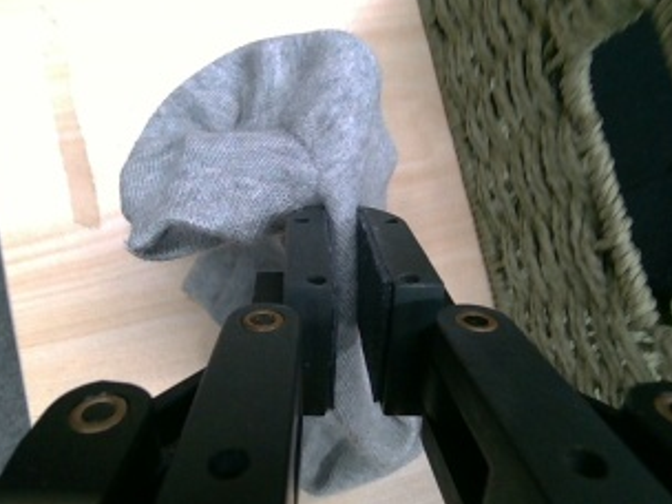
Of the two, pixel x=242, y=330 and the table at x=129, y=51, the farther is the table at x=129, y=51.
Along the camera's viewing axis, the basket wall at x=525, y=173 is seventeen centimetres out.
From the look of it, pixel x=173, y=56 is nineteen centimetres from the camera.
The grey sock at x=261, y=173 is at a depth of eleven centimetres.
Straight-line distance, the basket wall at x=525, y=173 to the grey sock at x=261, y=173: eleven centimetres.
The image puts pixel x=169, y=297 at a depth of eighteen centimetres.
